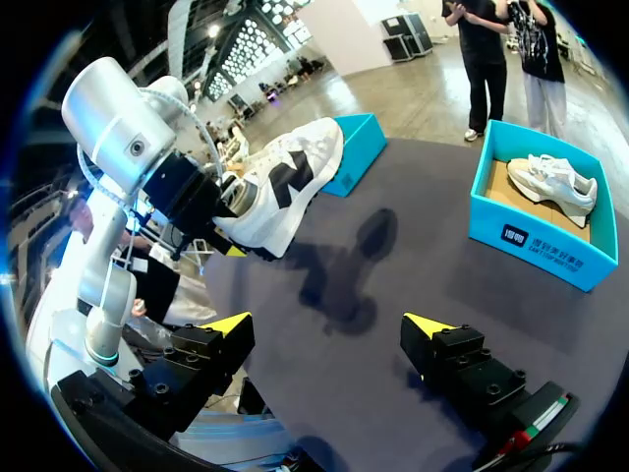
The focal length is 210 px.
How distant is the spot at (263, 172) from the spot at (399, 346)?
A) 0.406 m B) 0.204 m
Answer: A
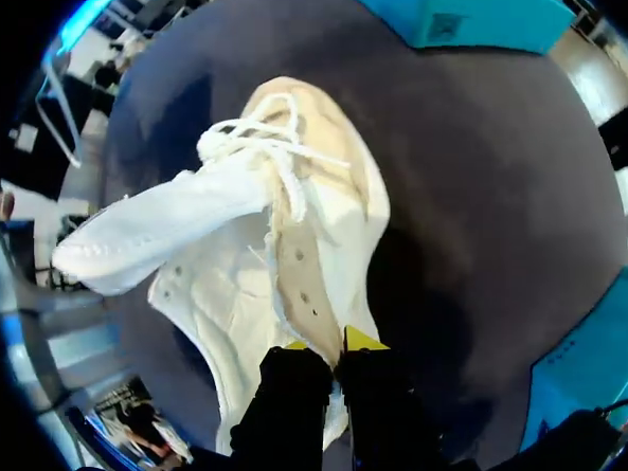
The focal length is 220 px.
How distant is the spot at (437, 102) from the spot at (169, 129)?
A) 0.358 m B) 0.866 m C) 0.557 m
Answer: A
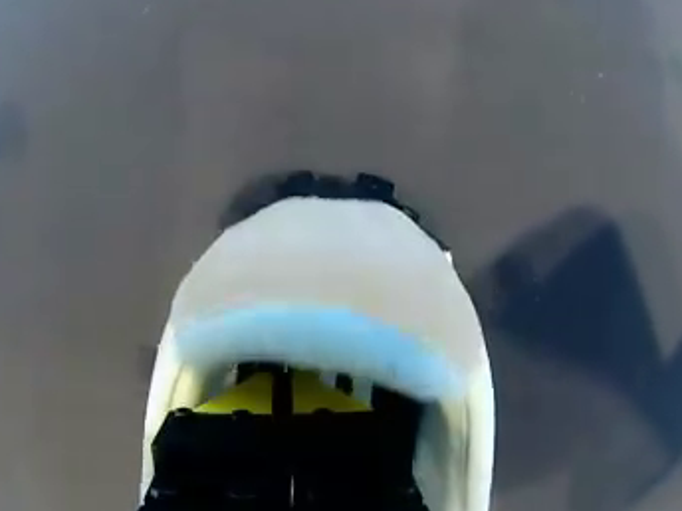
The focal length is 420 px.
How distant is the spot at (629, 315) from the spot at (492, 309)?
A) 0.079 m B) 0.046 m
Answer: A
